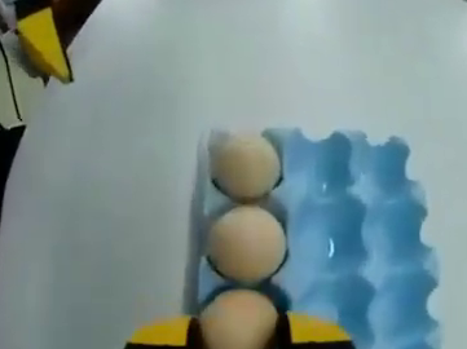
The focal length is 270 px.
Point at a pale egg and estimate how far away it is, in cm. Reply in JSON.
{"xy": [245, 167], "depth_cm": 14.7}
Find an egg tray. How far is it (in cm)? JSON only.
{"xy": [357, 270], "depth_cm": 13.6}
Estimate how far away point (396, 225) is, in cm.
15.7
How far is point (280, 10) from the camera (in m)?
0.294
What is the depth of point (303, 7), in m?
0.299
